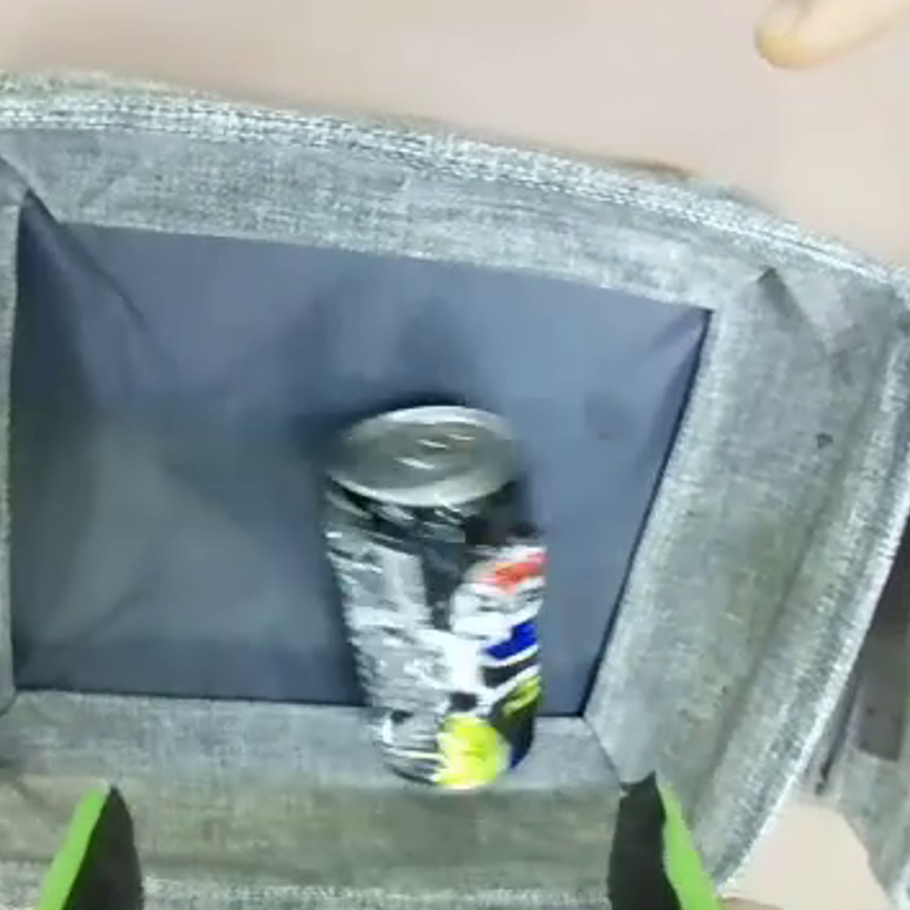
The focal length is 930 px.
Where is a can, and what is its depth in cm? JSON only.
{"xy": [433, 538], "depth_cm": 25.3}
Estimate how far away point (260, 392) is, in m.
0.273
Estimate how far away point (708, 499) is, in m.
0.291
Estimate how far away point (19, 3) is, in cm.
21.7
